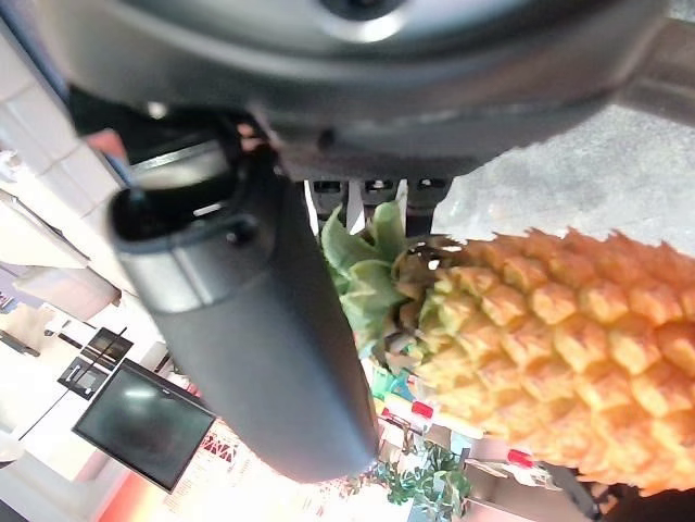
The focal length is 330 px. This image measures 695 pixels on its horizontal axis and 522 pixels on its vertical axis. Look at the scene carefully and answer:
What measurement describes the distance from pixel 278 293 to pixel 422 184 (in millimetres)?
74

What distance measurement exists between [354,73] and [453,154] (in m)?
0.026

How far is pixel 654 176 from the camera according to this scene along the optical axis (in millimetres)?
526

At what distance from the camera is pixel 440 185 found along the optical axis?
4.53 inches

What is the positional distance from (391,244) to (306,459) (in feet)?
0.285

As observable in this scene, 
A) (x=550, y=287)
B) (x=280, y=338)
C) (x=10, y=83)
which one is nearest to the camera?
(x=280, y=338)

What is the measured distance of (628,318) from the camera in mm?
89

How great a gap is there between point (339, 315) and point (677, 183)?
27.93 inches

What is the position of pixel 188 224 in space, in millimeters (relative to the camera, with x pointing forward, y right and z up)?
(56, -27, 8)

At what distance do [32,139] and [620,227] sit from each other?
1.394 metres

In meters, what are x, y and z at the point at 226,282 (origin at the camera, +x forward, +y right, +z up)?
(0.057, -0.020, -0.002)

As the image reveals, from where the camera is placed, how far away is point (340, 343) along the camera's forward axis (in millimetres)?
78

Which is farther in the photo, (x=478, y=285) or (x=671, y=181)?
(x=671, y=181)

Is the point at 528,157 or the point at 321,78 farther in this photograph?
the point at 528,157

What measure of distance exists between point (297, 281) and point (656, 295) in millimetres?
98

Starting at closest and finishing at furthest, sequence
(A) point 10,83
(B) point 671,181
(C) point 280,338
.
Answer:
(C) point 280,338, (B) point 671,181, (A) point 10,83

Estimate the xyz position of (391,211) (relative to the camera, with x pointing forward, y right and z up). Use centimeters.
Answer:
(13.4, 1.9, 2.3)

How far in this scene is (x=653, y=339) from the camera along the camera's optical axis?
0.280 feet

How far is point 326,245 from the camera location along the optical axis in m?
0.134

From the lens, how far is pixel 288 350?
0.222 ft

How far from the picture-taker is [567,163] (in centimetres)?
58.1

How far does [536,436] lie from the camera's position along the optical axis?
10.1 cm

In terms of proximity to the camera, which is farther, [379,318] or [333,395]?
[379,318]
